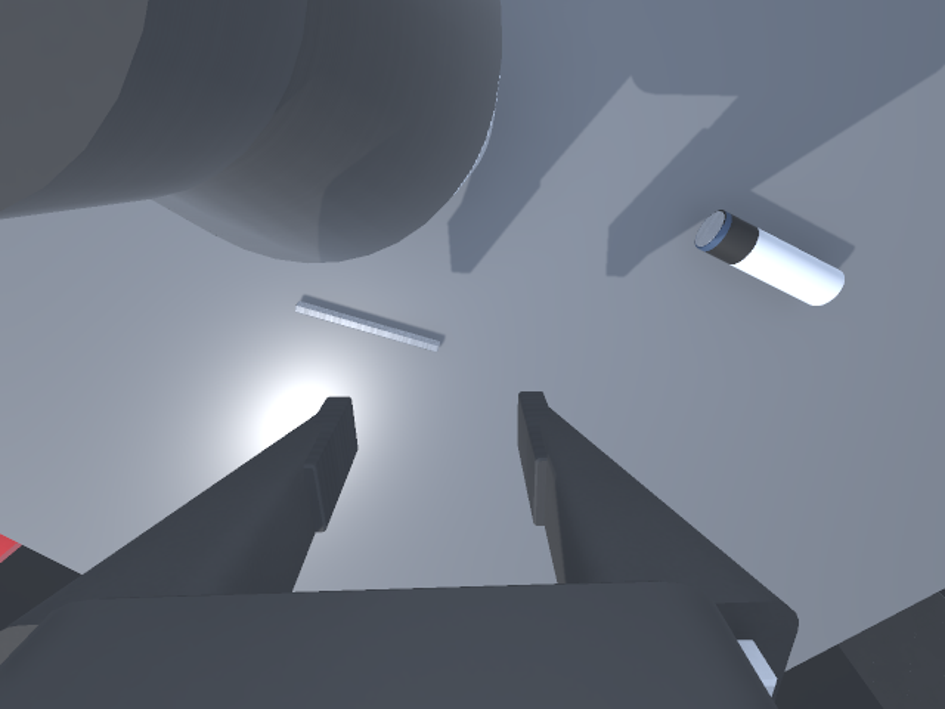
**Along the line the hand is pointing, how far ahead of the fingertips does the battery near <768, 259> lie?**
0.033 m.

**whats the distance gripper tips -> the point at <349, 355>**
0.069 m.

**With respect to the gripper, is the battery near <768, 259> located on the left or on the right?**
Right.

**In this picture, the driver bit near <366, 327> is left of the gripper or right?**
Left.

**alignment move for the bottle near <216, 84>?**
Left 0.003 m and up 0.071 m.

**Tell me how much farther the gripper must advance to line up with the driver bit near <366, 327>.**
0.051 m.

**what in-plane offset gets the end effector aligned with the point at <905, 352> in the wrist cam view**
Right 0.184 m and up 0.004 m.

